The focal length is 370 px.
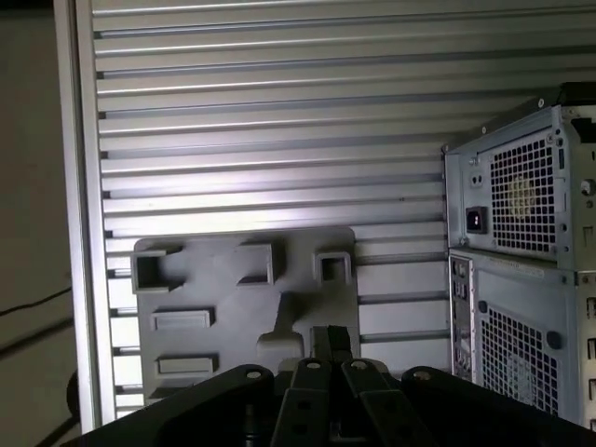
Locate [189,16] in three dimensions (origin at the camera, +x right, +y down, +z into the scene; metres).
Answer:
(-0.108, -0.209, 0.362)

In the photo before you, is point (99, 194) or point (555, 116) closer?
point (555, 116)

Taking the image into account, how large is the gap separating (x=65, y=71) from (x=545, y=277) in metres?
0.447

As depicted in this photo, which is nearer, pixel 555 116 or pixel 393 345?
pixel 555 116

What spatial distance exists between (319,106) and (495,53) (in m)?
0.182

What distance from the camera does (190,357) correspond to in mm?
361

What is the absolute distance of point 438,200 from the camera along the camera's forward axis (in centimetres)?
36.5

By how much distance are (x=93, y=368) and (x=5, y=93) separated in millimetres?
1208

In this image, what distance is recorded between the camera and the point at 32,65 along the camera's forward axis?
1154mm

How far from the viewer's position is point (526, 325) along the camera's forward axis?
239 mm

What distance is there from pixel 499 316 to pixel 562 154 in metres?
0.130

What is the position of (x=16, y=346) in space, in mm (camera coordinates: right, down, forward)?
(-407, 172, 524)

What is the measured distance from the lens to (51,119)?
45.59 inches

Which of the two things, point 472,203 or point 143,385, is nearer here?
point 472,203

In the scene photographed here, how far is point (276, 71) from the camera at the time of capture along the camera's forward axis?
1.190 ft

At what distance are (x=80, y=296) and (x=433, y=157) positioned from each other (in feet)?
1.249

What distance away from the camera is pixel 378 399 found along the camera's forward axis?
9.2cm

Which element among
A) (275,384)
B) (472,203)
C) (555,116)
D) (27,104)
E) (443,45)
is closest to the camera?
(275,384)

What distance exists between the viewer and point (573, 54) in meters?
0.359

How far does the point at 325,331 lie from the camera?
0.159 m

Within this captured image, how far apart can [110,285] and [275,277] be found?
0.563 feet

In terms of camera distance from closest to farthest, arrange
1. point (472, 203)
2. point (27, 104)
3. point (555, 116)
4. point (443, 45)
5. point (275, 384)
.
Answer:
point (275, 384) < point (555, 116) < point (472, 203) < point (443, 45) < point (27, 104)

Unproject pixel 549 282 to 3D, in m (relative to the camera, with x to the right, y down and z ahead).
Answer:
(0.148, 0.033, 0.215)
